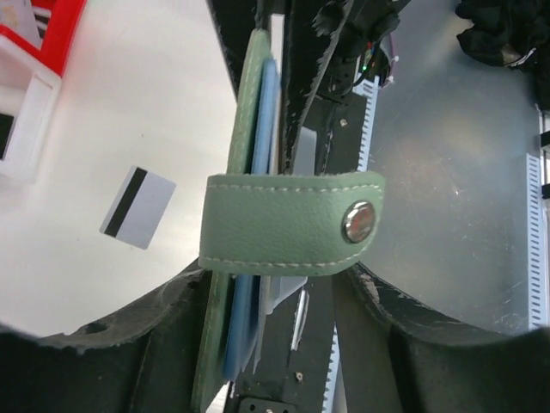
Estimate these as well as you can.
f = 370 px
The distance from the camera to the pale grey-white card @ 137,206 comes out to 42.2 cm.
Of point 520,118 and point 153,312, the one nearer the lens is point 153,312.
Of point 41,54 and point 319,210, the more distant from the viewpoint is point 41,54.
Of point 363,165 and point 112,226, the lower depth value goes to point 112,226.
